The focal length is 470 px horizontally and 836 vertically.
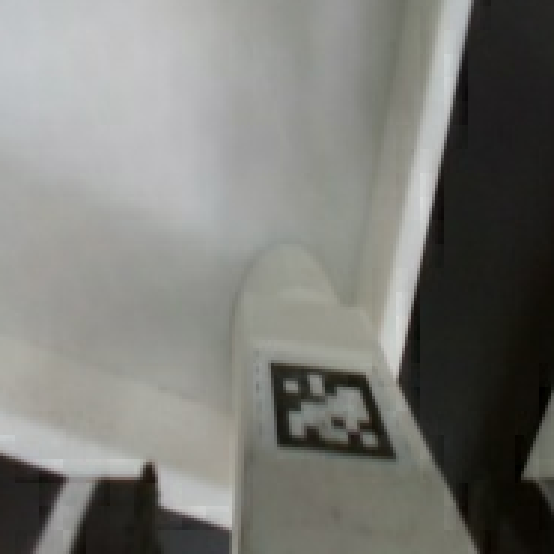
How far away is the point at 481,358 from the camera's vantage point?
0.159 m

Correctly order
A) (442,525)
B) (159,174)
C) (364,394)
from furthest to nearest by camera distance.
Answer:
(159,174)
(364,394)
(442,525)

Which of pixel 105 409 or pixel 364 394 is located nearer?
pixel 364 394

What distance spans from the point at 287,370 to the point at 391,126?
0.068 meters

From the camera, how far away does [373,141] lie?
142 millimetres

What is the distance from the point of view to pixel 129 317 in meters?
0.143

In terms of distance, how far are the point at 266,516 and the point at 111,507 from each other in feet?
0.096

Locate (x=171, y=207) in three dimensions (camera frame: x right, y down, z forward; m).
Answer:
(-0.031, -0.012, 0.139)

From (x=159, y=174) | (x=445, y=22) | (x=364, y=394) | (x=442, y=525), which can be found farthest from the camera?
(x=159, y=174)

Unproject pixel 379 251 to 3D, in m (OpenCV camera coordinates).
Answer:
(0.031, -0.004, 0.143)

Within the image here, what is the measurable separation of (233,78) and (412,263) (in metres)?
0.058

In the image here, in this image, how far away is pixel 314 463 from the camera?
0.242 feet

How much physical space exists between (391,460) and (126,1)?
0.099m

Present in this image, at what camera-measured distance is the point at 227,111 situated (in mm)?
136

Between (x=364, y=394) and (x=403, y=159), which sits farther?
(x=403, y=159)

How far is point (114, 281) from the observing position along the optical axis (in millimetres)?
141

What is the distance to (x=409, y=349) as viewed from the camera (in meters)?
0.155

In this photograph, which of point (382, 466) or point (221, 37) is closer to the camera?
point (382, 466)

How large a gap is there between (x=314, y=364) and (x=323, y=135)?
0.055 metres

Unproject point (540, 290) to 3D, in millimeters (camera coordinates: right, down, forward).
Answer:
(88, 2, 157)

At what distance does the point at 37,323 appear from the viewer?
14.1 centimetres

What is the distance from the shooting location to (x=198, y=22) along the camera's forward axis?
0.131m

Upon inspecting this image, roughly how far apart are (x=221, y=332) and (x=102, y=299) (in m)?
0.036
